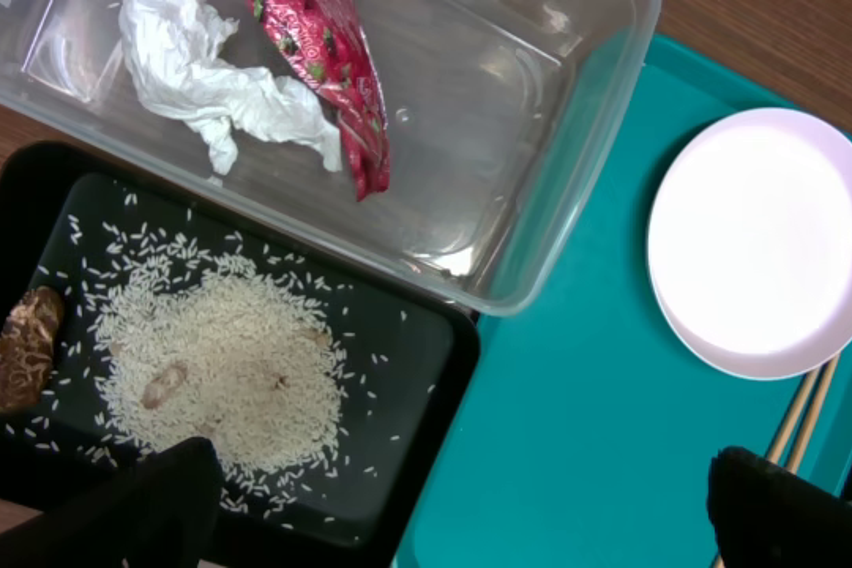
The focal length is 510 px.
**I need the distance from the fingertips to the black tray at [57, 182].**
32 centimeters

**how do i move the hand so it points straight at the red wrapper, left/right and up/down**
left by 9 centimeters, up by 8 centimeters

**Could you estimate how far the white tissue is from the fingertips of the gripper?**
26 centimeters

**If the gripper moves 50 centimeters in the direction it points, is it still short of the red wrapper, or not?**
no

